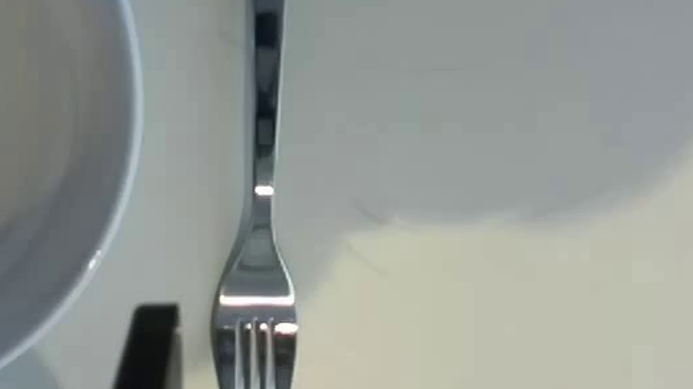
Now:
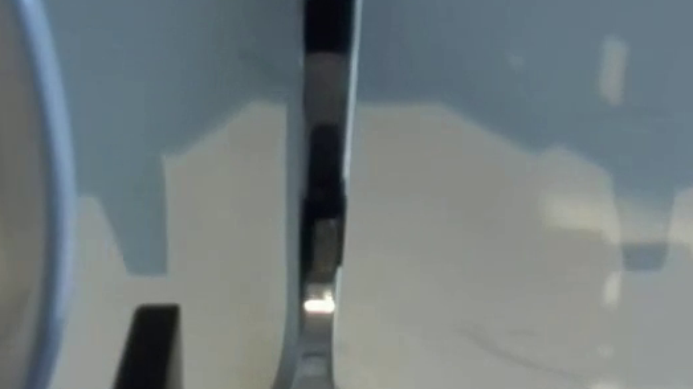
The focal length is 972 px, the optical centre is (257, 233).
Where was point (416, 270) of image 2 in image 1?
[321, 168]
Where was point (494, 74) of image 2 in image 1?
[364, 50]
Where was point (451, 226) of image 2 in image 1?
[341, 141]
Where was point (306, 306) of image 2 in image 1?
[256, 190]
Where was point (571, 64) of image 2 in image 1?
[408, 44]
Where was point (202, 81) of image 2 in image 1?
[194, 53]
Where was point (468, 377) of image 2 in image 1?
[354, 236]
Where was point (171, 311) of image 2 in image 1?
on the gripper
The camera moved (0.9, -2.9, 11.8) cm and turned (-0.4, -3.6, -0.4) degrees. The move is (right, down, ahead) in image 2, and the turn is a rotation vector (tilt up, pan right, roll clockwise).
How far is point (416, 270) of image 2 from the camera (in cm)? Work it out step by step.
Match in image 1: (321, 168)
Lens distortion: small
With the camera's turn undone = (321, 168) rotated by (0.4, 3.6, 0.4) degrees = (383, 161)
Shift in y = 161 − 270 = -109 px
Pixels from centre = 161 − 233 = -72 px
Depth = (focal length × move down − pixels from centre × move ahead) / shift = (972 × (-2.9) − (-72) × 11.8) / (-109) = (-2818.8 − (-849.6)) / (-109) = -1969.2 / (-109) = 18.1 cm
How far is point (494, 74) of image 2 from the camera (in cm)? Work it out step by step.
Match in image 1: (364, 50)
Lens distortion: small
With the camera's turn undone = (364, 50) rotated by (0.4, 3.6, 0.4) degrees = (428, 42)
Shift in x = 428 − 494 = -66 px
Pixels from centre = 428 − 257 = 171 px
Depth = (focal length × move right − pixels from centre × move ahead) / shift = (972 × 0.9 − 171 × 11.8) / (-66) = (874.8 − 2017.8) / (-66) = -1143 / (-66) = 17.3 cm
